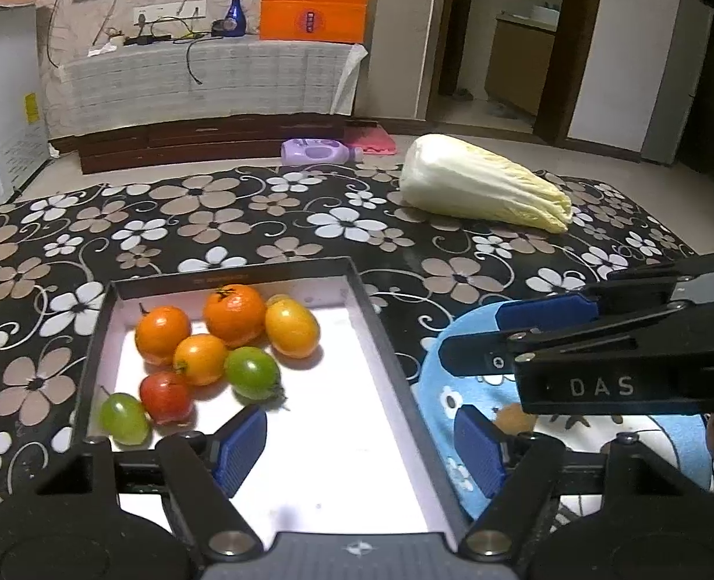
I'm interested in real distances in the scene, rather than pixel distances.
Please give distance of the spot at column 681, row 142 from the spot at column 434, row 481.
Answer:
about 4223 mm
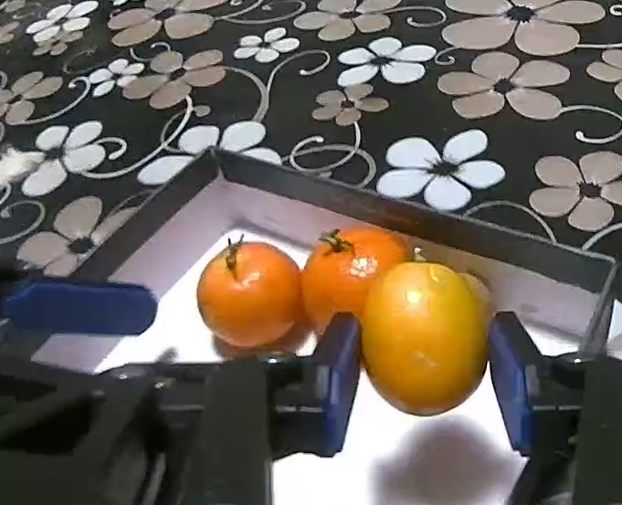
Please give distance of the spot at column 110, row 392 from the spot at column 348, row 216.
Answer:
about 179 mm
